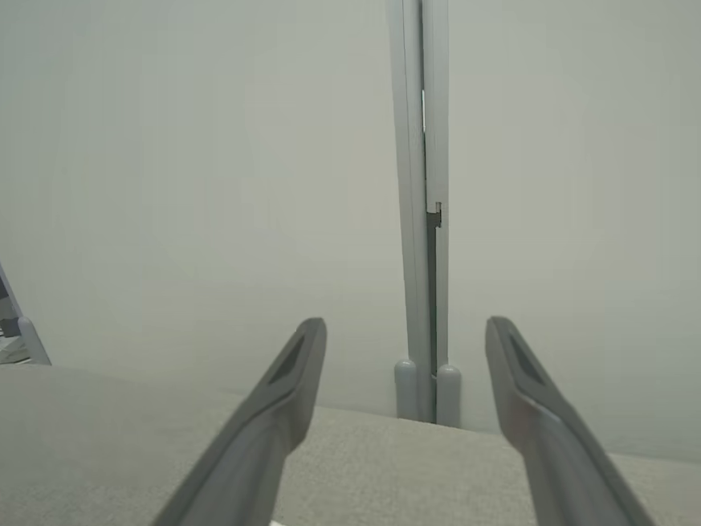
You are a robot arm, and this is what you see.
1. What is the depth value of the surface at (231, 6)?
58.0cm, roughly.
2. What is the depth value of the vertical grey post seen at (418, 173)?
55.5cm, roughly.
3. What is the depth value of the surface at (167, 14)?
62.3cm, roughly.
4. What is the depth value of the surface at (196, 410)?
38.6cm, roughly.
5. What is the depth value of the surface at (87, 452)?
33.2cm, roughly.
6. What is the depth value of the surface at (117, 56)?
68.0cm, roughly.
